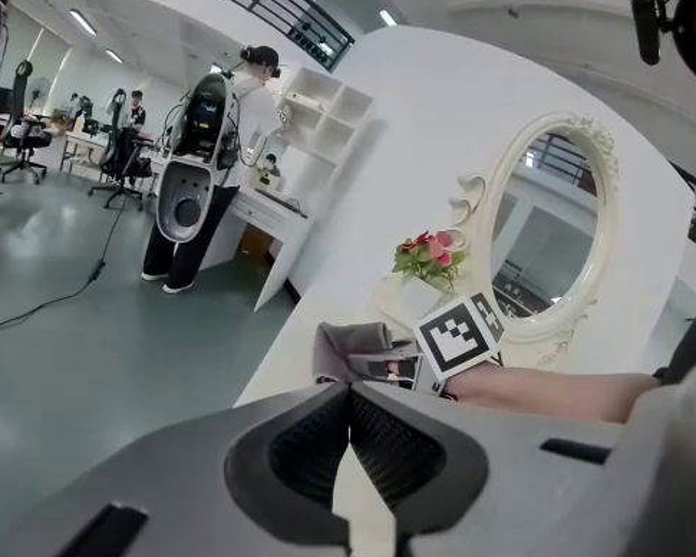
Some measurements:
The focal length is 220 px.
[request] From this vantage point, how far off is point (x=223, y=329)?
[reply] Roughly 129 centimetres from the viewpoint.
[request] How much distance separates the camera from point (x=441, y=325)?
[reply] It's 20 centimetres away.
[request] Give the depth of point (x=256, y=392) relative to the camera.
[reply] Maybe 20 centimetres.
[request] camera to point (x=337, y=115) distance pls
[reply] Maybe 155 centimetres.
